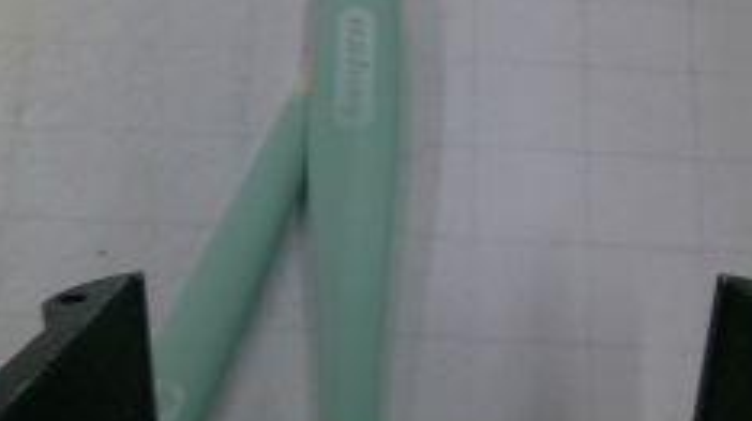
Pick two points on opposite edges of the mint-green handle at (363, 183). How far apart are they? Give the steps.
Actual span ≈ 1.7 cm
Opposite edges: (310, 183), (396, 183)
Apparent span = 396 - 310 = 86 px
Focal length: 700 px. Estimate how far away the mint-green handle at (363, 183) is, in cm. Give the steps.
Depth = focal length × actual span / apparent span = 700 × 1.7 / 86 = 13.8 cm
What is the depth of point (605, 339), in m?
0.14
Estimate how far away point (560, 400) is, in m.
0.14
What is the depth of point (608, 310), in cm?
13.9
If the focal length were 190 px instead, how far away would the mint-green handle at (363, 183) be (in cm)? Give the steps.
Depth = focal length × actual span / apparent span = 190 × 1.7 / 86 = 3.8 cm
